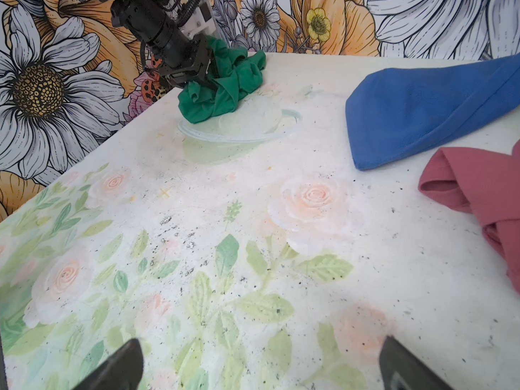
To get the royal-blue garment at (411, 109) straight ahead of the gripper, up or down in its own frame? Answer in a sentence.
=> In the gripper's frame, pointing straight at the royal-blue garment at (411, 109) requires the gripper to move up.
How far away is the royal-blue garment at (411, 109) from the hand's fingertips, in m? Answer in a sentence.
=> The separation between the fingertips and the royal-blue garment at (411, 109) measures 0.345m.
